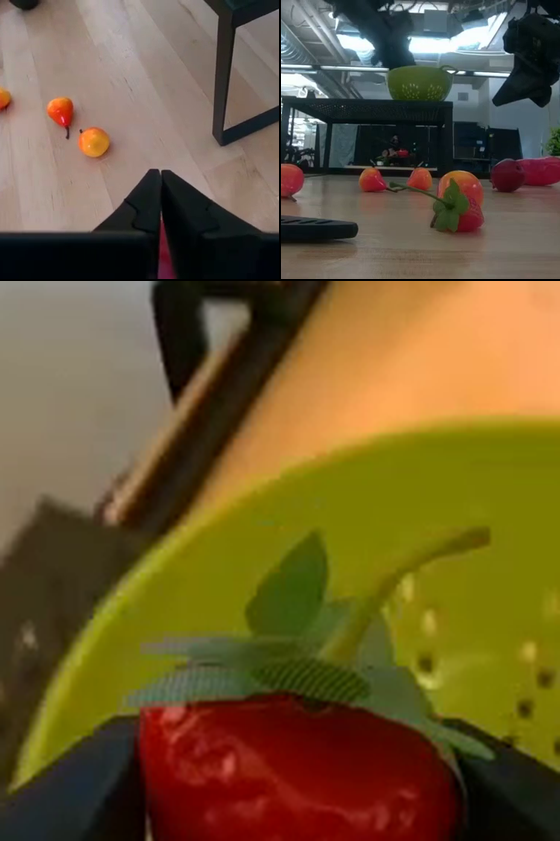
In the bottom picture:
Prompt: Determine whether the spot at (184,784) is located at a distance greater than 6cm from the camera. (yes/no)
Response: Yes

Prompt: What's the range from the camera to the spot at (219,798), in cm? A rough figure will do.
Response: About 9cm

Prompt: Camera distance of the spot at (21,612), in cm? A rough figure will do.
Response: About 23cm

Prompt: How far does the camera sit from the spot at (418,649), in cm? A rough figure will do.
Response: About 19cm

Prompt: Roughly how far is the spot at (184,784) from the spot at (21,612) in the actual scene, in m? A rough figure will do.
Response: About 0.16m

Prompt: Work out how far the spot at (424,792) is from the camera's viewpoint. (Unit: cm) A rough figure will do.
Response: About 9cm

